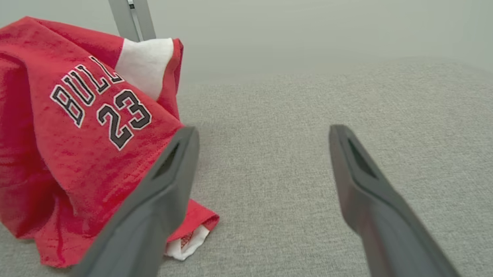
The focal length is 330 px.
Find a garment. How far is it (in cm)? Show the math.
Location: (73, 122)
Edges: (48, 264), (83, 28)
Span in the image = sqrt((83 - 48)^2 + (264 - 28)^2) = 239 px
True span: about 16.2 cm
Distance from the camera = focal length * true span / span in the image = 330 * 16.2 / 239 = 22.4 cm
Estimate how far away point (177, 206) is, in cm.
8.5
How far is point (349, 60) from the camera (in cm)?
80.1
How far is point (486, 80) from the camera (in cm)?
41.0
